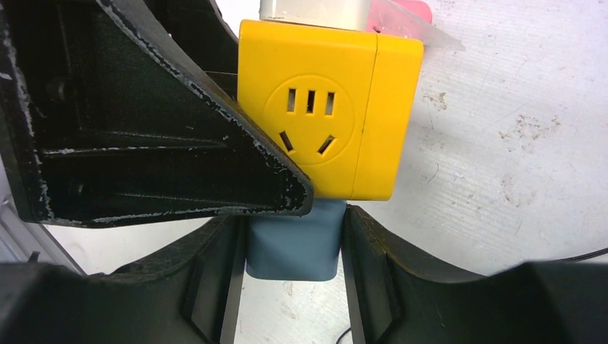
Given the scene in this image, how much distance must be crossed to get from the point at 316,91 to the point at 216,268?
0.203 ft

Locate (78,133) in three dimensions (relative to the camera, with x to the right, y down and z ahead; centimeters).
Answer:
(-6.5, -1.1, 9.0)

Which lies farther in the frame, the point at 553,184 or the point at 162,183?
the point at 553,184

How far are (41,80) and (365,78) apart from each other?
8.9 cm

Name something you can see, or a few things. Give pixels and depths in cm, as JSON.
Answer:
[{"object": "grey plug", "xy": [293, 241], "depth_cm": 12.9}]

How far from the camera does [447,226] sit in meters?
0.243

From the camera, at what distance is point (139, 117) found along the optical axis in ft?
0.301

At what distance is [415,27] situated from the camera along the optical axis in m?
0.254

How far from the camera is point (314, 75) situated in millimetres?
99

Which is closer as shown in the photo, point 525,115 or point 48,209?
point 48,209

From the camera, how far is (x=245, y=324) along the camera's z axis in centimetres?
29.7

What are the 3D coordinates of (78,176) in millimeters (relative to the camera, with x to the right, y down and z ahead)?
(-68, 1, 93)

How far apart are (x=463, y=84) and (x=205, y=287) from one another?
0.255 m

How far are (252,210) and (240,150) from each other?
0.021 metres

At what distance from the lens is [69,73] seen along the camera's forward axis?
84mm

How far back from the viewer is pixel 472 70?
25.6cm

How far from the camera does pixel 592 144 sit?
0.708 feet

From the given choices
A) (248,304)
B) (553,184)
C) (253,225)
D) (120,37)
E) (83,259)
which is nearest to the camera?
(120,37)
